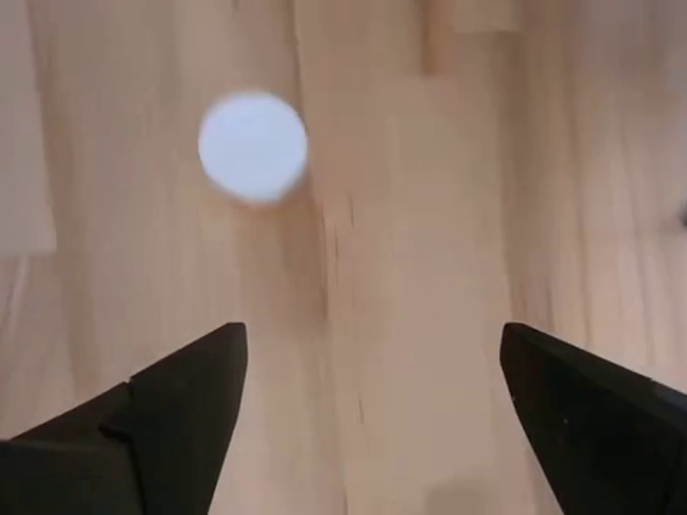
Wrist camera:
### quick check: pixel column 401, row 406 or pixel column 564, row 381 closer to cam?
pixel column 564, row 381

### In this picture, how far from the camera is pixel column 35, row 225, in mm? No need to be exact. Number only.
238

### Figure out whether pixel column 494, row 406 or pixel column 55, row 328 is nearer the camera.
pixel column 55, row 328

